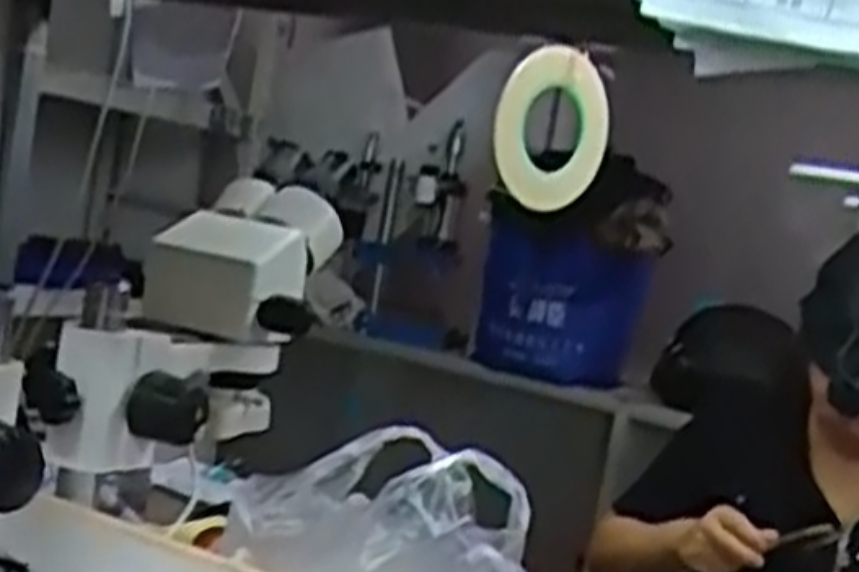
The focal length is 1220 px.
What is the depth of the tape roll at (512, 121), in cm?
107.5
